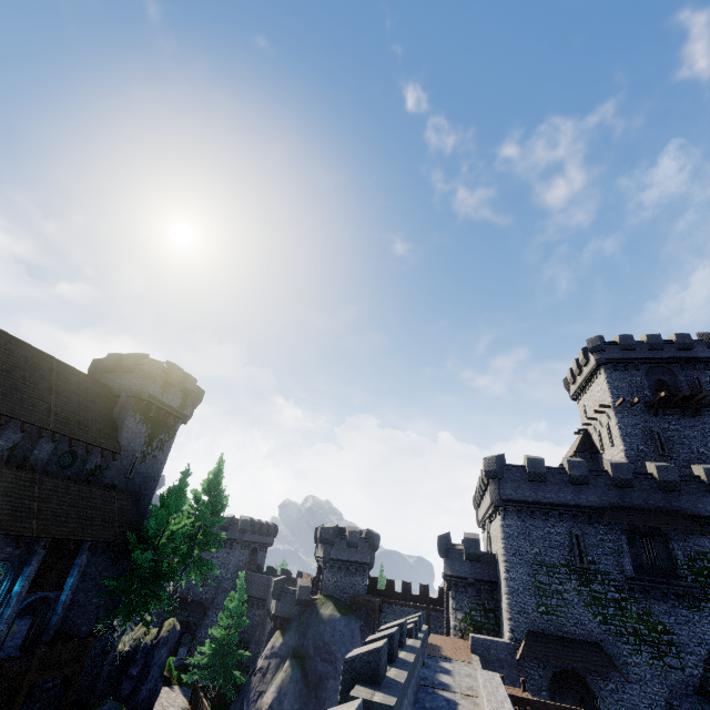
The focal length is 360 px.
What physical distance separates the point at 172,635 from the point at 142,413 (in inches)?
684

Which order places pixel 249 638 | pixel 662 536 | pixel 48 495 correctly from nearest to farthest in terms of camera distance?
pixel 48 495, pixel 662 536, pixel 249 638

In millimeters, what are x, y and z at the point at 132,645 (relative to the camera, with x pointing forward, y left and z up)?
(25188, 15782, -20583)

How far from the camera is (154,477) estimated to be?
3247 cm

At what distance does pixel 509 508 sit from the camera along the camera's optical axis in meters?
28.8

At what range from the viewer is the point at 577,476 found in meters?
28.0

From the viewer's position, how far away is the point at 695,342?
120 ft

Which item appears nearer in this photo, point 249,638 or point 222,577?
point 249,638

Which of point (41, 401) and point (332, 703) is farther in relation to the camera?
point (332, 703)

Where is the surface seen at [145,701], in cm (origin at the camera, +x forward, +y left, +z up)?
(2530, 1490, -2470)

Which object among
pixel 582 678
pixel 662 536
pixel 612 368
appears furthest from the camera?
pixel 612 368

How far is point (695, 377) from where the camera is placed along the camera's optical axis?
115 ft

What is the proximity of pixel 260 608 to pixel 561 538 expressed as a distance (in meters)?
40.2

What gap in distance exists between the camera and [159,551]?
2412cm

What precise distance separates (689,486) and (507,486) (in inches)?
500

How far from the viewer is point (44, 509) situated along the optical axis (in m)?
21.3

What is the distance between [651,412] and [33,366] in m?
52.9

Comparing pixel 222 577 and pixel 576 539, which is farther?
pixel 222 577

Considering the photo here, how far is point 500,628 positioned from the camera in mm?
28672

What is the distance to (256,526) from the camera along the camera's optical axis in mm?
53688

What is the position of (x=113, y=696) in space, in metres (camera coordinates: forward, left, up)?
(23.61, 16.05, -22.69)

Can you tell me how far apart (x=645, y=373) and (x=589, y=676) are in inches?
1090

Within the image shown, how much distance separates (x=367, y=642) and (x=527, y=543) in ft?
61.7
